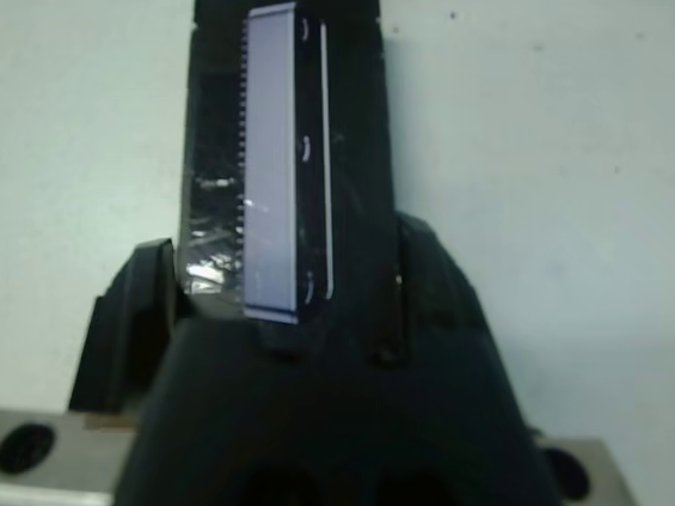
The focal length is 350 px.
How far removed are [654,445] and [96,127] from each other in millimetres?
207

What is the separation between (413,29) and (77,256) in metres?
0.14

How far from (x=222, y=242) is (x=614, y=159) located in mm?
121

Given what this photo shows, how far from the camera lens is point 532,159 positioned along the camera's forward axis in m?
0.12

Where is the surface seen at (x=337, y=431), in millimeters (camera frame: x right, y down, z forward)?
(0, 23, 45)

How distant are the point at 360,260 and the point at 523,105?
81 mm

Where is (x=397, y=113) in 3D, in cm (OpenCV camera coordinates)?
(2.0, -4.6, 12.0)

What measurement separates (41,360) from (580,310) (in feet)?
0.57

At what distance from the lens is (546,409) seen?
0.344ft

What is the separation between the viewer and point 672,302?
0.11 m

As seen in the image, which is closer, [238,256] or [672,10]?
[238,256]

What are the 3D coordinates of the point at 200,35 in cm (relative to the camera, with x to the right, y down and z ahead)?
(-4.1, -6.4, 10.3)

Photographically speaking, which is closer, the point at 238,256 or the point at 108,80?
the point at 238,256

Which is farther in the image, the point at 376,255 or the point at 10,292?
the point at 10,292

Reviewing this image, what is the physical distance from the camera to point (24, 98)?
0.13 meters

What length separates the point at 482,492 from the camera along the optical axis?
0.04 m

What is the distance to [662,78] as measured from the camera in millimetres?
119

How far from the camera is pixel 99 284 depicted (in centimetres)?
11.6

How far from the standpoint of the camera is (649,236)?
4.39 inches

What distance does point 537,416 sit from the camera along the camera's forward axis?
10.5 cm

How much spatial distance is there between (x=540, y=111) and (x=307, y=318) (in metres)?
0.10
